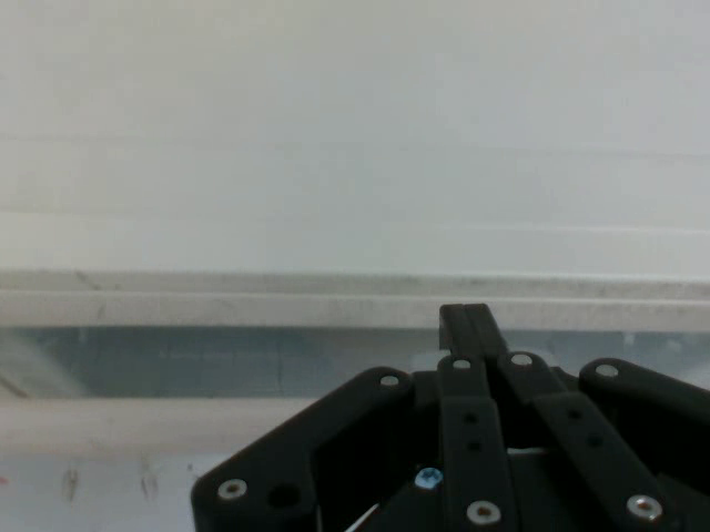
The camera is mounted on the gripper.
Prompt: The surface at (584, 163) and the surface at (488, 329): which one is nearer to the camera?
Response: surface at (488, 329)

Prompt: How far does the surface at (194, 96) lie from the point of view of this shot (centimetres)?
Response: 28.4

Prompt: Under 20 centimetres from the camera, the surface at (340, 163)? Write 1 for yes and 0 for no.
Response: 0

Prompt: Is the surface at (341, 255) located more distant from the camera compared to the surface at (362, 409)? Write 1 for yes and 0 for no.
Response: 1

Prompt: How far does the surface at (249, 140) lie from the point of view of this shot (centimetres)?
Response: 27.4

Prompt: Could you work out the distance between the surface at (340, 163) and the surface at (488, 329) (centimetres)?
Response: 12.2

